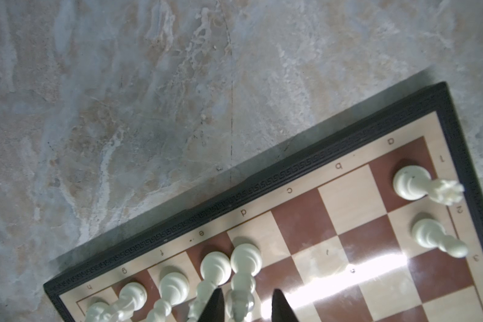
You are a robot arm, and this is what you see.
1. Left/right offset of the board near 347,195 with respect to the end effector in cm?
For the fingers to line up with the board near 347,195, the hand should shift 6.1 centimeters right.
2. I need the approach-axis distance from the fingertips to the board near 347,195. Report lengths in cm.
To be level with the board near 347,195, the gripper must still advance 4.4 centimeters.
3. How far vertically does the board near 347,195 sit from the gripper's forward line, in the gripper's own frame in cm?
Seen from the wrist camera, the board near 347,195 sits off the gripper axis vertically, at 2.5 centimeters up.
